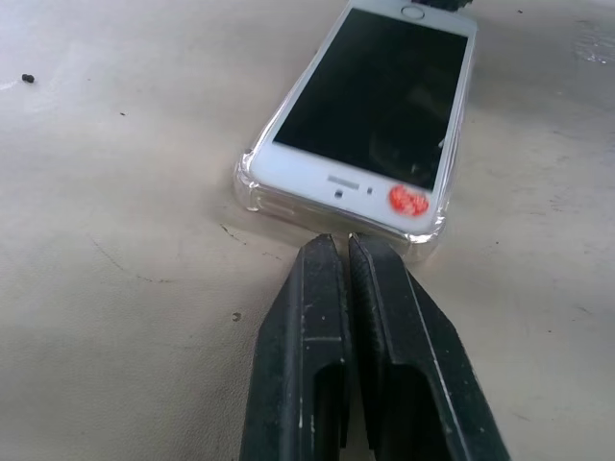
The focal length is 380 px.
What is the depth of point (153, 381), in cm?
8.2
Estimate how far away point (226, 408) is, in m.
0.079
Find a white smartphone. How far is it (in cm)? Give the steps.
Position in the image: (359, 139)
Opposite edges: (299, 80), (457, 132)
Apparent size = sqrt((457 - 299)^2 + (132 - 80)^2) = 166 px
Physical size ≈ 5.5 cm
Depth = focal length * physical size / apparent size = 380 * 5.5 / 166 = 12.6 cm
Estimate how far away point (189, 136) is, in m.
0.124
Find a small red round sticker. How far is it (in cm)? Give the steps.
Position in the image: (406, 202)
Opposite edges: (389, 194), (426, 210)
Apparent size = sqrt((426 - 389)^2 + (210 - 194)^2) = 40 px
Physical size ≈ 1.1 cm
Depth = focal length * physical size / apparent size = 380 * 1.1 / 40 = 10.5 cm
